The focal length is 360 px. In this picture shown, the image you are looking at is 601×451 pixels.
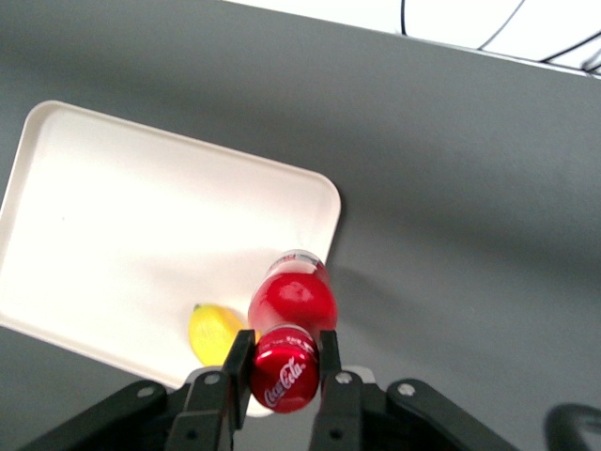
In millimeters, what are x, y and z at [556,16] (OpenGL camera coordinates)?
(259, 216, -369)

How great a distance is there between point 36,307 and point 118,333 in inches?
4.21

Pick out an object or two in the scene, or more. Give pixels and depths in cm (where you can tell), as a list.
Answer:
- bottle (290, 324)
- tray (122, 225): 40.9 cm

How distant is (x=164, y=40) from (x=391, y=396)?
438 millimetres

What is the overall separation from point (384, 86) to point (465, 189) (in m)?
0.136

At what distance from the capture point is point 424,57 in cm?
37.7

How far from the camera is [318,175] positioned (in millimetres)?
383

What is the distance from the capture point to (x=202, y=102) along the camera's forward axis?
401mm

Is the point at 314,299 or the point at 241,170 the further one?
the point at 241,170

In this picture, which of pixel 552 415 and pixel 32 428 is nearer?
pixel 552 415

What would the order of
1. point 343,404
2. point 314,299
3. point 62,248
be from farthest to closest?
point 62,248 → point 314,299 → point 343,404

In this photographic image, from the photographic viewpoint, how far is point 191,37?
0.403m

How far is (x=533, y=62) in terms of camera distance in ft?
1.205

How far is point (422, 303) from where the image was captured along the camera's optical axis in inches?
14.74

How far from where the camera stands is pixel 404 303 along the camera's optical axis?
376mm

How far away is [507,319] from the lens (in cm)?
36.6

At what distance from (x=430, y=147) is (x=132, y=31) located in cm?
35.8

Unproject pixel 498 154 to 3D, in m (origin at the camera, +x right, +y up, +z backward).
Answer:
(0.198, 0.073, -0.369)
